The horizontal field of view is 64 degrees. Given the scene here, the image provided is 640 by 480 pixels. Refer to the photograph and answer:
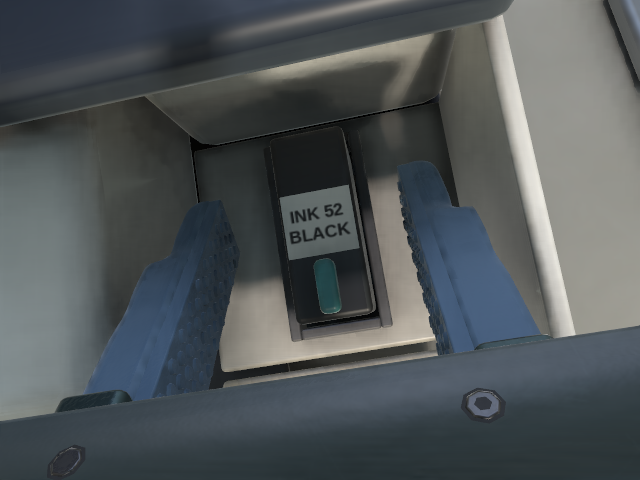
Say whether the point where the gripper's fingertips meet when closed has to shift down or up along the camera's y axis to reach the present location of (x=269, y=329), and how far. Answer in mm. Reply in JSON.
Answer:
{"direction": "down", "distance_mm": 43}

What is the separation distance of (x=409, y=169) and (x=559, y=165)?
189mm

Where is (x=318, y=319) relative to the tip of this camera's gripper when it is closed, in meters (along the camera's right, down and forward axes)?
(0.001, 0.033, 0.004)

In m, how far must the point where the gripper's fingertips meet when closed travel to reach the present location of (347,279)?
0.023

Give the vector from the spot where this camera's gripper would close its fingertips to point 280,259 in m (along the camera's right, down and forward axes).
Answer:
(-0.013, 0.015, 0.033)

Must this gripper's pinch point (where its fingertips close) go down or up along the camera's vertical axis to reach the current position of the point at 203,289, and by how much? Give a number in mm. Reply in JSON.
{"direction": "down", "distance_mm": 20}

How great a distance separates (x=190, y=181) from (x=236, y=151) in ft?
0.073

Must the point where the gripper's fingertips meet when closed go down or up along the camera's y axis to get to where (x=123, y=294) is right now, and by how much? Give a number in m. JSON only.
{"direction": "down", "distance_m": 0.023}

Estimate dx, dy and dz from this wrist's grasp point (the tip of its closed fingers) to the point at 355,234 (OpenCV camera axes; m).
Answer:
(0.012, 0.007, 0.005)

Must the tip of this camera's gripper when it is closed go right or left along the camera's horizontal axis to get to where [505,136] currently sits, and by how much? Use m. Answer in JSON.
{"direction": "right", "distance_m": 0.043}

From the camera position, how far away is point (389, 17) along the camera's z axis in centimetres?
10.1

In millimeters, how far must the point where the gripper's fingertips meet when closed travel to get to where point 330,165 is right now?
18

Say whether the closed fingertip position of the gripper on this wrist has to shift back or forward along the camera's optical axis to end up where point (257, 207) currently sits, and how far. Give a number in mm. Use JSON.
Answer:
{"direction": "forward", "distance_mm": 52}

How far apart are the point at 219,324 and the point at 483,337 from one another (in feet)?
0.228

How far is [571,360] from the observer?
0.060 metres

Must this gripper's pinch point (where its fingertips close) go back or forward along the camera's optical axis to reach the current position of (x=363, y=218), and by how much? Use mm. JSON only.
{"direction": "forward", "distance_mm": 31}

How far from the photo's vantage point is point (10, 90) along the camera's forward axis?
0.352ft

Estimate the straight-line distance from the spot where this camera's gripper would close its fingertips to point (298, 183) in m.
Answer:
0.014

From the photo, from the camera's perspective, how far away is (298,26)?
10.1cm

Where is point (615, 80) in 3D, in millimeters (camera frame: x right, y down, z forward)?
(168, -91, 293)
